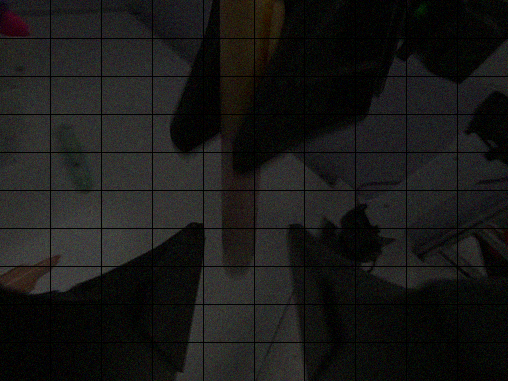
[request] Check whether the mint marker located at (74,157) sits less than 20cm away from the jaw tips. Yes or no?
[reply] No.
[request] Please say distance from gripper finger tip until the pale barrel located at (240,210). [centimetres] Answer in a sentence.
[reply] The pale barrel located at (240,210) is 2.4cm away.
